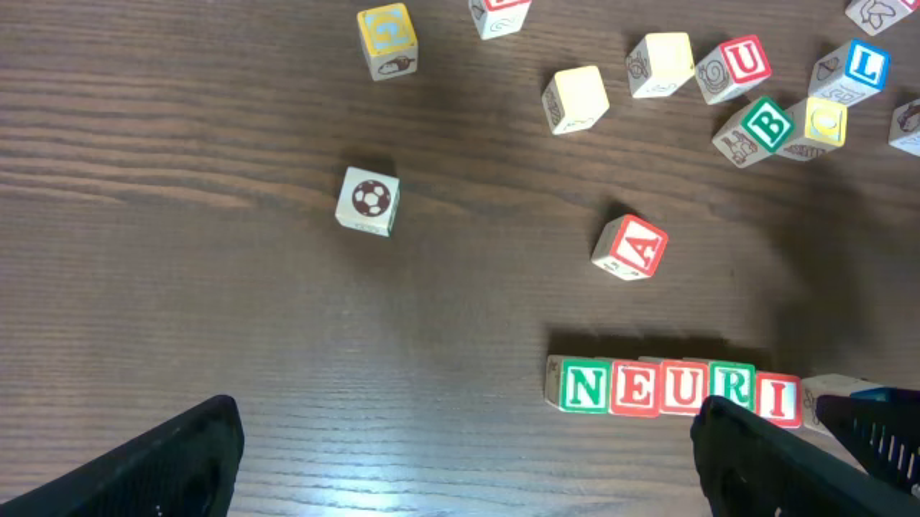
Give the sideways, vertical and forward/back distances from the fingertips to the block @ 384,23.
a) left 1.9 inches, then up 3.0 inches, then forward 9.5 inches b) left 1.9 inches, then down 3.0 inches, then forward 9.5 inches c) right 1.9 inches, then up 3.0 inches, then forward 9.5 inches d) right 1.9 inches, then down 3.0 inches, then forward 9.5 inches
a
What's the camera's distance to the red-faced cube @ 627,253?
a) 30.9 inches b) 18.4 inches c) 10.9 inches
c
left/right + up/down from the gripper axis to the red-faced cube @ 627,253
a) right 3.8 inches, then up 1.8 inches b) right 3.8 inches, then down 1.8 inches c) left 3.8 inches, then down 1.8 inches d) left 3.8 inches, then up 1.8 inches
b
